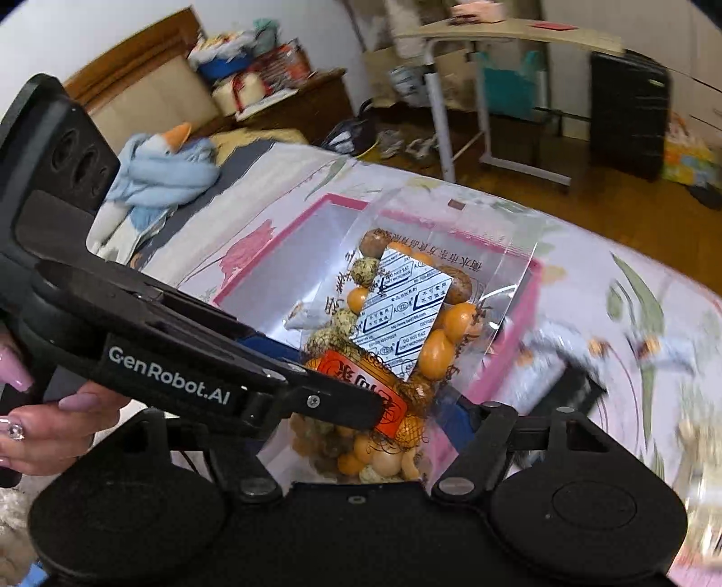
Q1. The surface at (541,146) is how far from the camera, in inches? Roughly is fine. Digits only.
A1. 49

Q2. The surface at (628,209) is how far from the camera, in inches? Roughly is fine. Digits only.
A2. 36

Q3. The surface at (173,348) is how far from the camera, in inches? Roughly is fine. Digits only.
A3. 3

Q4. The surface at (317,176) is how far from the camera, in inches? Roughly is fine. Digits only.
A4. 28

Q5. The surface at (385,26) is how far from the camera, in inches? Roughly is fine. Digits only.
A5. 50

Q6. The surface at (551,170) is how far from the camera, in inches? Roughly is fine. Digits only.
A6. 45

